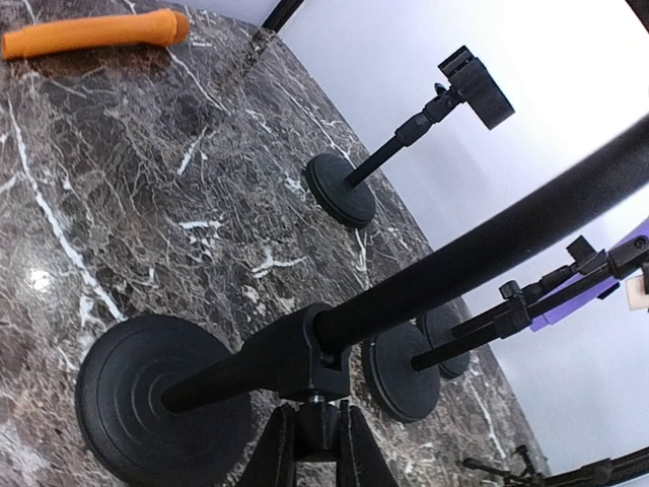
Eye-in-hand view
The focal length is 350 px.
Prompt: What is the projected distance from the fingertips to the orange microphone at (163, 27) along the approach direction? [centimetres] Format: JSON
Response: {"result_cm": 34.3}

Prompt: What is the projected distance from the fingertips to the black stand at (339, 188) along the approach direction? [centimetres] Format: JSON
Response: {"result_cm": 33.9}

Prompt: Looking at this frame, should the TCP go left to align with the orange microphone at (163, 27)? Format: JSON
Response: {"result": true}

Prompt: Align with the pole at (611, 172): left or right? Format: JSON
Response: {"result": "right"}

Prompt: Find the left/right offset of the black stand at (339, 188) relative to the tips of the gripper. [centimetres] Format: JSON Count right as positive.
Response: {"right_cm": 2.7}

